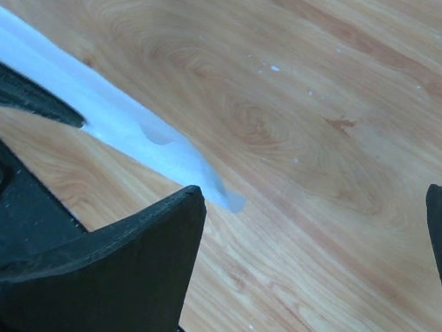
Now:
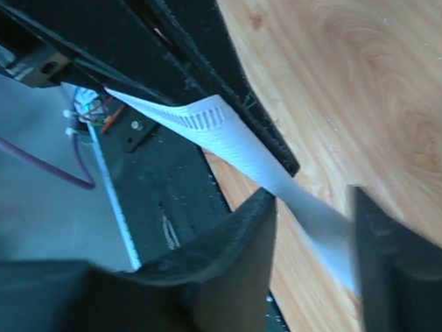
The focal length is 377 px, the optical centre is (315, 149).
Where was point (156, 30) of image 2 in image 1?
moved
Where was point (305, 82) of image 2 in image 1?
[144, 105]
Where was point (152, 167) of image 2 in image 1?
[3, 234]
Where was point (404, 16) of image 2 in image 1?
[215, 30]
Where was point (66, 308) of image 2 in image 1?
on the gripper
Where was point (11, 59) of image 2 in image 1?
moved
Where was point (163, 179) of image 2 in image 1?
[18, 241]
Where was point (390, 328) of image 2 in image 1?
on the gripper
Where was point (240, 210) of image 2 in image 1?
on the gripper
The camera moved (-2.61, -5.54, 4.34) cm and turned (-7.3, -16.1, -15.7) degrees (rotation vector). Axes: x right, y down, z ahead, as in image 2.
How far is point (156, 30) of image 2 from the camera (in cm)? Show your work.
Same point in image 1: it moved, so can't triangulate
Depth by eye ~ 9.6 cm
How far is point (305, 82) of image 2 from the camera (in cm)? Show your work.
Same point in image 1: (144, 105)
Lens distortion: small
Without the rotation = (144, 105) rotated by (7.3, 16.1, 15.7) degrees = (279, 32)
Disparity in y = 32 - 82 = -50 px
Pixels from centre = 32 - 149 = -117 px
Depth = (focal length * move down - pixels from centre * move ahead) / disparity = (377 * (-5.54) - (-117) * 4.34) / (-50) = (-2088.58 - (-507.78)) / (-50) = -1580.8 / (-50) = 31.6 cm
